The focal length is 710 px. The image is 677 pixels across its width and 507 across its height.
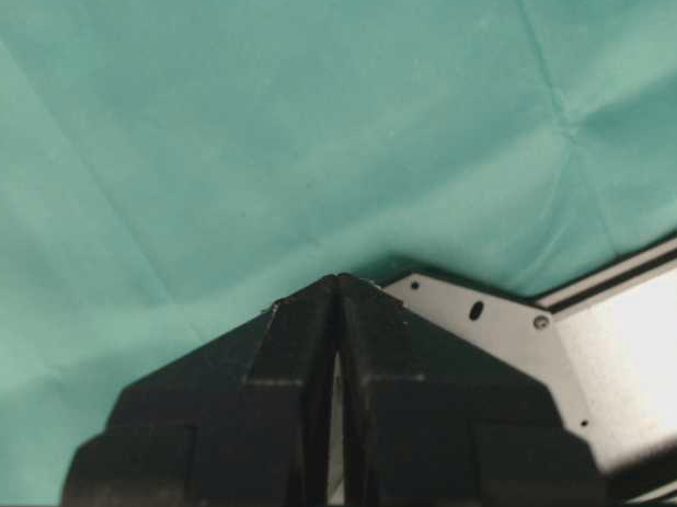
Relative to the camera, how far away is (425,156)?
0.463 ft

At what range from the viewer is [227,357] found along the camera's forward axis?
0.102 meters

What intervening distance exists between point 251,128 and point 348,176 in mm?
21

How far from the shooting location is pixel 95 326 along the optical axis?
0.151 meters

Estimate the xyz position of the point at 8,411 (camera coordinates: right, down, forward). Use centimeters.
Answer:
(-7.3, 3.5, 15.7)

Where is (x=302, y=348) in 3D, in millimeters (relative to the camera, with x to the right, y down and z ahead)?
(-5, 14, 107)

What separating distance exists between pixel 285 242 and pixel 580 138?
0.062m

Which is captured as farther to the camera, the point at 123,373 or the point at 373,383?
the point at 123,373

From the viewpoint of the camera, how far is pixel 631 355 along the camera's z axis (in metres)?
0.154

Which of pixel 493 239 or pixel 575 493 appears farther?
pixel 493 239

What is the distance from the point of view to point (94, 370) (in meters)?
0.154

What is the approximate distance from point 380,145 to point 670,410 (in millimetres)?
89

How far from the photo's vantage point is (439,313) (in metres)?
0.147

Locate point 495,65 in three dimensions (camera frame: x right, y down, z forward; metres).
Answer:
(0.030, -0.036, 0.135)

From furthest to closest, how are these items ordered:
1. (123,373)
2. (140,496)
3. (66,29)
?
(123,373) > (66,29) > (140,496)

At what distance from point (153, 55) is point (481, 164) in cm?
6.6

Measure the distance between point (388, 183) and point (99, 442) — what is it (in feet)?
0.266

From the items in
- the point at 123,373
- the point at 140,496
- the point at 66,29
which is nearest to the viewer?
the point at 140,496

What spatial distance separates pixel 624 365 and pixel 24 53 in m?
0.136

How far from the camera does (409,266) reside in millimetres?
149

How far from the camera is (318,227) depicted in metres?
0.145

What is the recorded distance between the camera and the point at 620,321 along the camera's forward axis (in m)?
0.151
